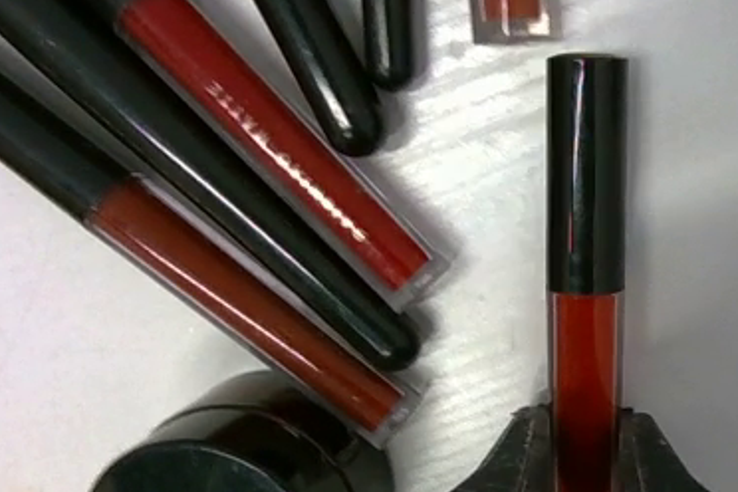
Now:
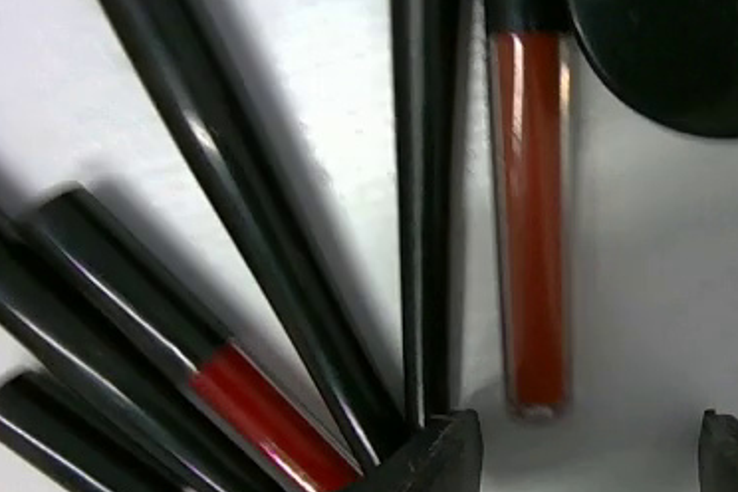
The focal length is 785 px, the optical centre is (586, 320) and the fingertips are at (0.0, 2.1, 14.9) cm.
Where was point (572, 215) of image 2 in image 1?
out of view
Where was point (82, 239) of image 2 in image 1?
out of view
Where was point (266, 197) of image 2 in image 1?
out of view
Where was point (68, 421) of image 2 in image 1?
[5, 90]
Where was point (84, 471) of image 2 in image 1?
[15, 137]
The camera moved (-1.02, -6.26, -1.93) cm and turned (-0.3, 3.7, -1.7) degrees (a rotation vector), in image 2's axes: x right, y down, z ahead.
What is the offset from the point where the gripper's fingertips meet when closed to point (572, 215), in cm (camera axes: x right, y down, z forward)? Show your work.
Same point in image 1: out of view, so can't triangulate
Depth ≈ 13.8 cm
Right of the camera = (x − centre x) × depth ÷ focal length = (572 − 586) × 13.8 ÷ 785 = -0.2 cm
Down from the camera = (y − centre y) × depth ÷ focal length = (215 − 320) × 13.8 ÷ 785 = -1.8 cm
From the fingertips = (right, down, depth) − fingertips = (-0.2, -1.8, 13.8) − (0.0, 2.1, 14.9) = (-0.2, -3.9, -1.1) cm
Between the fingers? no
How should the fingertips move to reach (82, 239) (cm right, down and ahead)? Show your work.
Same point in image 1: out of view, so can't triangulate
Depth ≈ 13.3 cm
Right of the camera ≈ -8.7 cm
Down from the camera ≈ -1.4 cm
From the fingertips = (right, down, depth) − fingertips = (-8.7, -1.4, 13.3) − (0.0, 2.1, 14.9) = (-8.7, -3.5, -1.6) cm
Between the fingers? no
